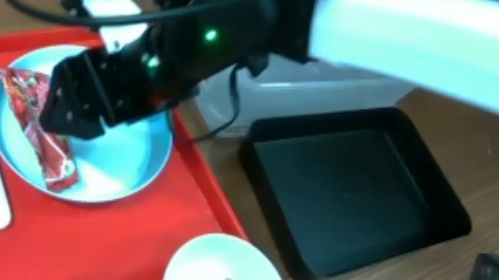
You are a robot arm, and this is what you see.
Would nudging the camera leftward bring the black tray @ (358, 199) closer to the middle of the view?
Answer:
No.
Would a gripper starting at the left edge of the image have less or more risk of hitting the plate @ (121, 158) than one at the right edge?
Answer:
More.
